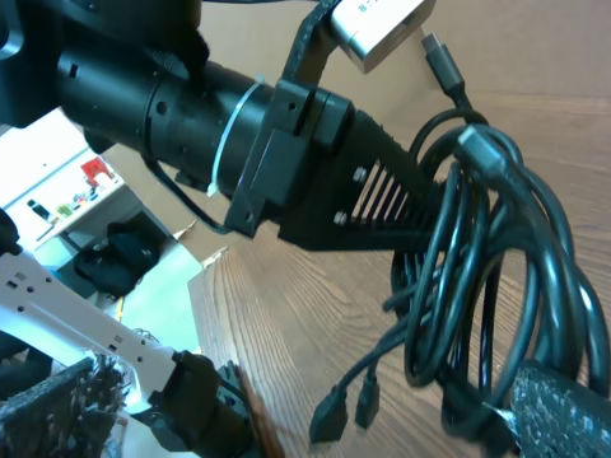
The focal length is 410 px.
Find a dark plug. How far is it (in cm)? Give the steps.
Position in the image: (437, 52)
Opposite edges: (427, 36), (465, 108)
Size in pixels = sqrt((465 - 427)^2 + (108 - 36)^2) = 81 px
Real size ≈ 4.0 cm
Distance = focal length * real size / size in pixels = 410 * 4.0 / 81 = 20.2 cm
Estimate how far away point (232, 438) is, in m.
0.490
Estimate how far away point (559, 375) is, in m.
0.082
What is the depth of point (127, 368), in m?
0.416
